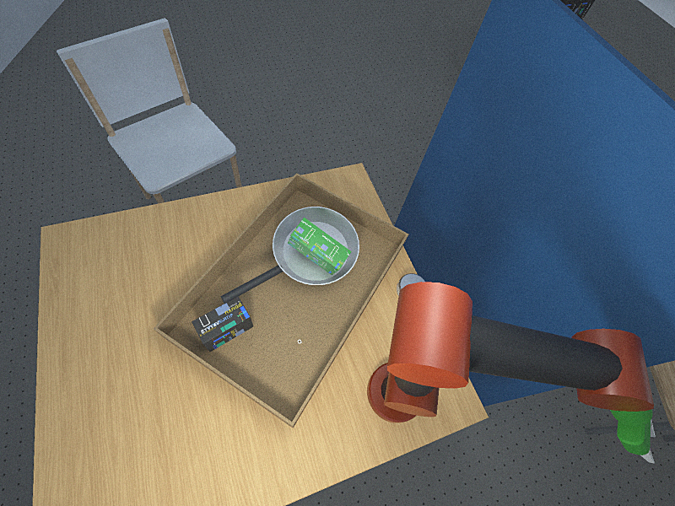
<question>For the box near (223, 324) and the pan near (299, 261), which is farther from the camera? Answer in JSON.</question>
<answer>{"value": "pan"}</answer>
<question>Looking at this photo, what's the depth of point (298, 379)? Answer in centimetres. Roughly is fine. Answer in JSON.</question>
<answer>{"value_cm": 89}</answer>
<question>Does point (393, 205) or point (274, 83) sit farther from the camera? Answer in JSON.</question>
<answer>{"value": "point (274, 83)"}</answer>
